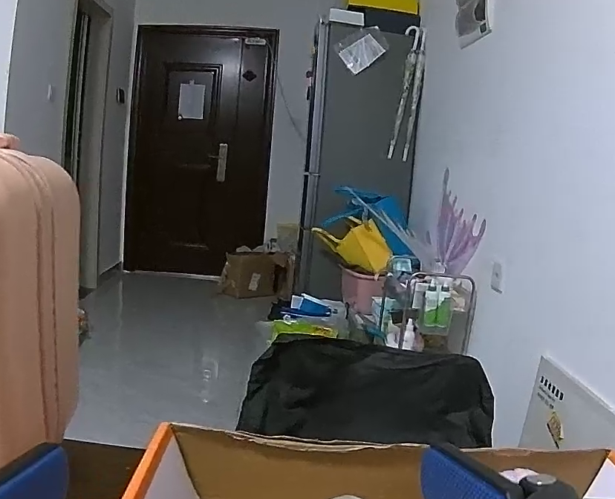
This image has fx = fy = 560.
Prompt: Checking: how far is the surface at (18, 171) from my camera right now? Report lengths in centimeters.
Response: Approximately 29.1 cm.

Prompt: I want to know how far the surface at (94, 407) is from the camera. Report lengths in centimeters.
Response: Approximately 206.3 cm.

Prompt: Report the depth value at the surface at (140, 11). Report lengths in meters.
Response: Approximately 4.275 m.

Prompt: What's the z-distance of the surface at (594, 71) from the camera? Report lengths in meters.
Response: Approximately 1.192 m.

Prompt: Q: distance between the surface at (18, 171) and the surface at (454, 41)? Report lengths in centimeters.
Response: Approximately 234.2 cm.

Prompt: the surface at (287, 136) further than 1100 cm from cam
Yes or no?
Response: No.

